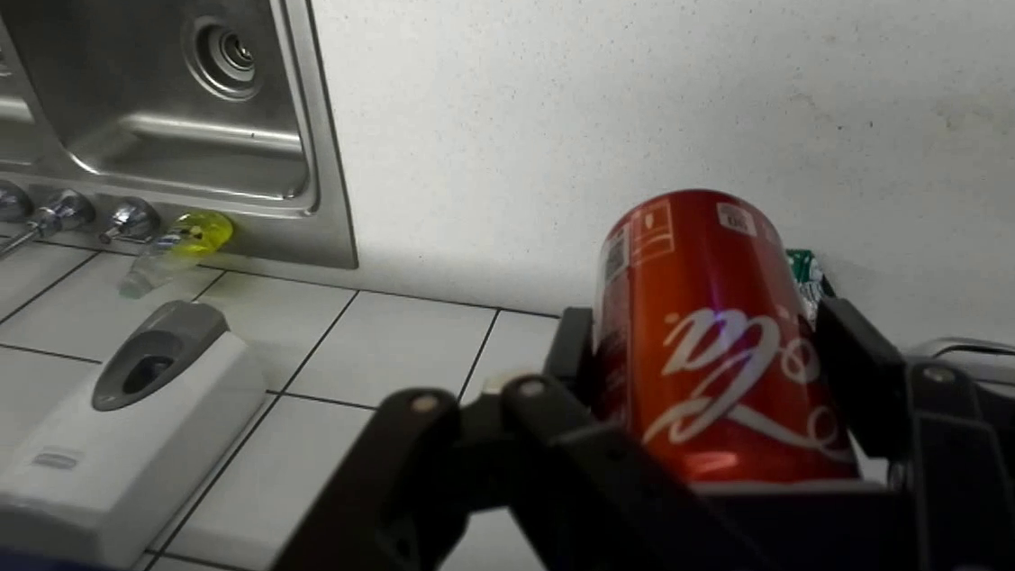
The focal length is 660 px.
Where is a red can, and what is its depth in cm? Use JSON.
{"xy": [714, 393], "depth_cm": 12.8}
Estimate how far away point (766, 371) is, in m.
0.132
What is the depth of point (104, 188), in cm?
89.7
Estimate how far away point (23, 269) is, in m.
0.923
